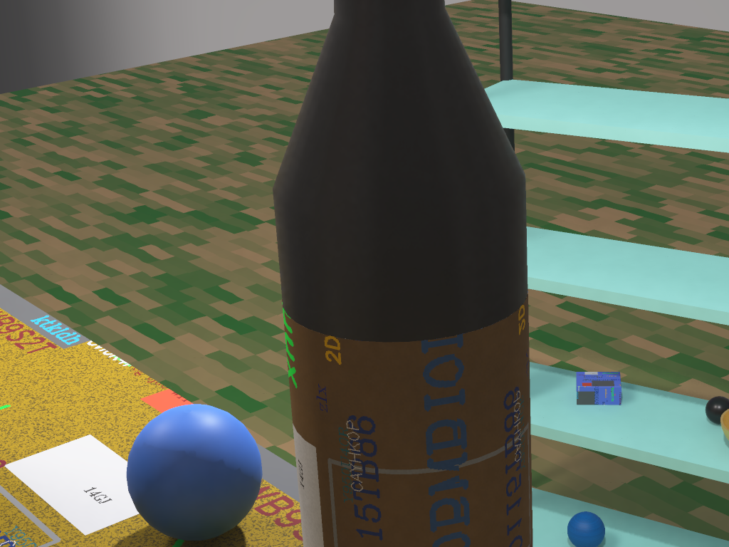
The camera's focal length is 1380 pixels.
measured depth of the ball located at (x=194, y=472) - 553 millimetres.
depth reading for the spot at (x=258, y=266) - 3381 millimetres.
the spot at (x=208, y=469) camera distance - 554 millimetres.
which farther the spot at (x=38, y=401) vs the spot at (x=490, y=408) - The spot at (x=38, y=401).
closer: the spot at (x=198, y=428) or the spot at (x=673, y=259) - The spot at (x=198, y=428).
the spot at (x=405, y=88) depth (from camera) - 381 millimetres.
